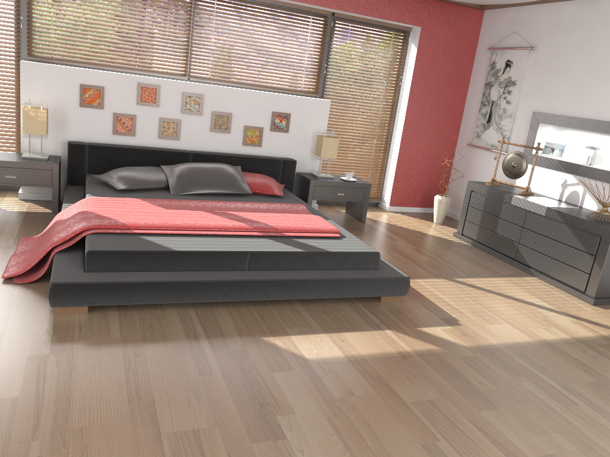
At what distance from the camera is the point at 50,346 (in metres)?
2.47

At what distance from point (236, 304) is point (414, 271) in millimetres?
1683

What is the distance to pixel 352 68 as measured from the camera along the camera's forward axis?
230 inches

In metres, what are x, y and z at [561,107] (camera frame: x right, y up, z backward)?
(2.45, 1.16, -5.04)

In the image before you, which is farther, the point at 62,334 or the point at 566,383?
the point at 566,383

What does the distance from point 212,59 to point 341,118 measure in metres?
1.57

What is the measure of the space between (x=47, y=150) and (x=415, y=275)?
3396 millimetres

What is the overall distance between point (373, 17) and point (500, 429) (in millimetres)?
4523

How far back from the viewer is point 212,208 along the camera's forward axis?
399 cm

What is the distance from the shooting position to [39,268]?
321 cm

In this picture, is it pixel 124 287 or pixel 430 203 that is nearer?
pixel 124 287

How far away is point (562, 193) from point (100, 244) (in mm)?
4149

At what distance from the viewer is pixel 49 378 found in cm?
222

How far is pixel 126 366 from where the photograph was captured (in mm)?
2385

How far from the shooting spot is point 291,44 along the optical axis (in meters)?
5.52

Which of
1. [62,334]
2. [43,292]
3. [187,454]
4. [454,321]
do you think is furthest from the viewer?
[454,321]

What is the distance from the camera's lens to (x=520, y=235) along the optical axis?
4736mm

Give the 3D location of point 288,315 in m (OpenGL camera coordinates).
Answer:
(-0.10, -0.52, -3.14)

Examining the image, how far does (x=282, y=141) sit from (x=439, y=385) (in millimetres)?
3477

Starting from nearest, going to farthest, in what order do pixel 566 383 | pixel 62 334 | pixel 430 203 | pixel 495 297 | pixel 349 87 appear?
pixel 62 334
pixel 566 383
pixel 495 297
pixel 349 87
pixel 430 203

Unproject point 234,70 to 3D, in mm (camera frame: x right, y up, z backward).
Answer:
(-721, 1615, -5394)

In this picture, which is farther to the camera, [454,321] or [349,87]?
[349,87]

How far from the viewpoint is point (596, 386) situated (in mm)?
2801
